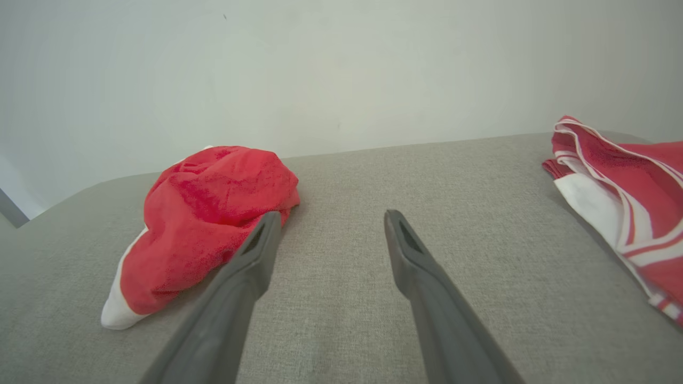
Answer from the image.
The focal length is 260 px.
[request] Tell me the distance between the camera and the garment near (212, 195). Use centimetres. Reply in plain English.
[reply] From the lens, the garment near (212, 195) is about 22.1 cm away.
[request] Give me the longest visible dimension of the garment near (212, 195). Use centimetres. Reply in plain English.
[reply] The estimate for the length of the garment near (212, 195) is 16.2 cm.
